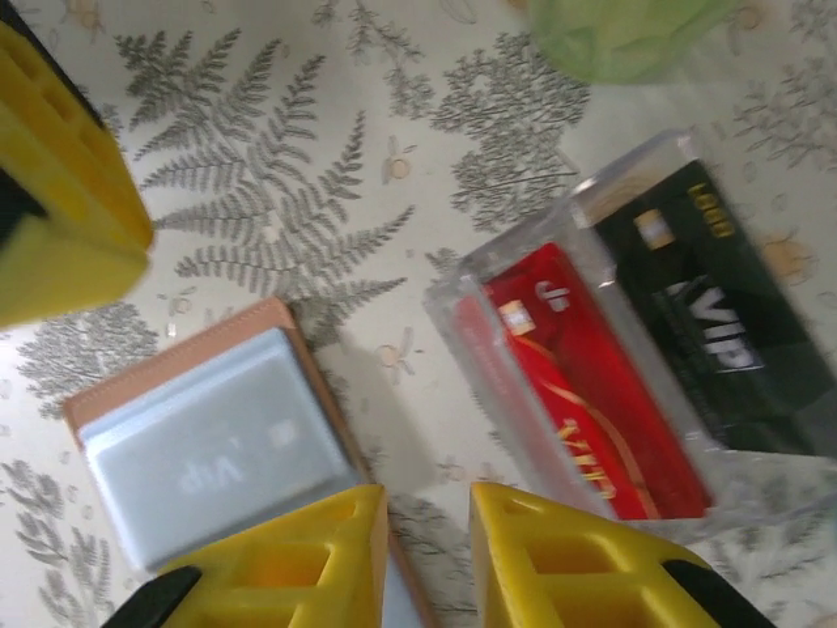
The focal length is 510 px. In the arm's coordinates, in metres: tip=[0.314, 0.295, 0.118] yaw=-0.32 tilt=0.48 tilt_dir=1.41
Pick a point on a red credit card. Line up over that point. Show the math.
Red credit card: pixel (577, 380)
Spot straight below the gripper: (448, 415)
Gap right in the picture ≈ 0.041 m
Gap up in the picture ≈ 0.016 m
Picture right, in the arm's axes = (cos(yaw), sin(yaw)) = (cos(-0.32), sin(-0.32)) = (0.949, -0.315)
Picture up, in the arm's axes = (-sin(yaw), cos(yaw)) = (0.315, 0.949)
Move = gap right * picture right + gap up * picture up = 0.041 * (0.949, -0.315) + 0.016 * (0.315, 0.949) = (0.044, 0.002) m
Target = tip + move = (0.314, 0.295) + (0.044, 0.002) = (0.358, 0.297) m
Length of the move = sqrt(0.044^2 + 0.002^2) = 0.044 m
Lined up to begin with (within 0.02 m)? 0.044 >= 0.02, so no
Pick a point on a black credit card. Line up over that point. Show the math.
Black credit card: pixel (712, 314)
Spot straight below the gripper: (448, 415)
Gap right in the picture ≈ 0.077 m
Gap up in the picture ≈ 0.035 m
Picture right, in the arm's axes = (cos(yaw), sin(yaw)) = (cos(-0.32), sin(-0.32)) = (0.949, -0.315)
Picture up, in the arm's axes = (-sin(yaw), cos(yaw)) = (0.315, 0.949)
Move = gap right * picture right + gap up * picture up = 0.077 * (0.949, -0.315) + 0.035 * (0.315, 0.949) = (0.084, 0.009) m
Target = tip + move = (0.314, 0.295) + (0.084, 0.009) = (0.398, 0.304) m
Length of the move = sqrt(0.084^2 + 0.009^2) = 0.084 m
Lined up to begin with (within 0.02 m)? 0.084 >= 0.02, so no
